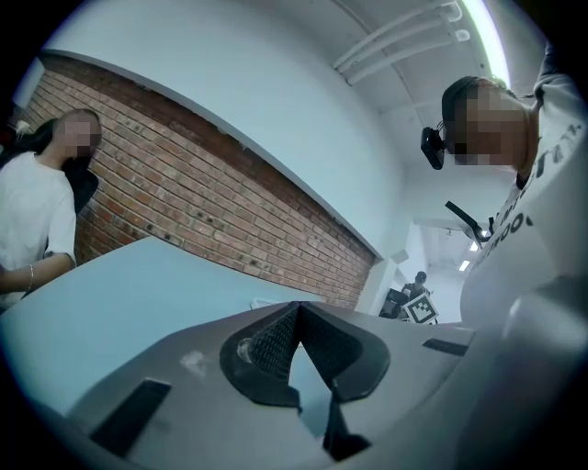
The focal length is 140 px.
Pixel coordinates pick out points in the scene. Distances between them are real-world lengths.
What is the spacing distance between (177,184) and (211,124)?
1.323 feet

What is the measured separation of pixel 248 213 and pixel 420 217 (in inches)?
81.33

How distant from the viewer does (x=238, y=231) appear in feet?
2.578

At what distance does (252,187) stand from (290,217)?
329 mm

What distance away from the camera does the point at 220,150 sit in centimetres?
66.2

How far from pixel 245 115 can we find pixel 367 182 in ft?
3.806

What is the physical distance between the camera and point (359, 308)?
5.236 ft

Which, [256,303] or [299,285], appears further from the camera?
[299,285]

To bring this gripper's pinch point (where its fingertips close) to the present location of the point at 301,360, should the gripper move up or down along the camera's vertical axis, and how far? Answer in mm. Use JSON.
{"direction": "down", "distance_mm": 272}

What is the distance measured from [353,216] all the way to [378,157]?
84.0cm

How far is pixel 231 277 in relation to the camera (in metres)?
0.643

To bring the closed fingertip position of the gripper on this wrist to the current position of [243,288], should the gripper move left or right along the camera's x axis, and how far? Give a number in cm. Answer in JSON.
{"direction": "left", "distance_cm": 24.6}

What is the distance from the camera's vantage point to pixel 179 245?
612mm

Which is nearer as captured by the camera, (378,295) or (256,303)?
(256,303)

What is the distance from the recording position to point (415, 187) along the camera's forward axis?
1658 mm

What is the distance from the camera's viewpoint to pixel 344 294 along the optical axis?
146.7 centimetres

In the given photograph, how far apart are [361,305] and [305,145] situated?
1.879 meters

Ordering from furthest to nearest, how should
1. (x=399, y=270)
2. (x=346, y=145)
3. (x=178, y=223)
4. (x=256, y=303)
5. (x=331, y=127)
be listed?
(x=399, y=270)
(x=346, y=145)
(x=331, y=127)
(x=178, y=223)
(x=256, y=303)

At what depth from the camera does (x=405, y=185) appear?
1.784m

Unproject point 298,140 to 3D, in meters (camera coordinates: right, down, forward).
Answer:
(0.015, -0.585, 0.765)

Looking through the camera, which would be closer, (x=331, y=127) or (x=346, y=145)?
(x=331, y=127)

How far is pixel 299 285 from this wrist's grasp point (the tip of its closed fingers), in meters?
1.039

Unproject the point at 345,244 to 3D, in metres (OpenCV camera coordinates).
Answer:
(0.507, 0.100, 1.353)

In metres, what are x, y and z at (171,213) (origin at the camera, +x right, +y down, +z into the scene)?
(-0.645, -0.111, 0.574)

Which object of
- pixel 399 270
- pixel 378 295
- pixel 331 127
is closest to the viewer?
pixel 331 127

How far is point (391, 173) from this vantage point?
4.979 ft

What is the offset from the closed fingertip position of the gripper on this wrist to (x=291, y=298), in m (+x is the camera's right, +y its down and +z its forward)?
(-0.032, 0.325, 0.663)
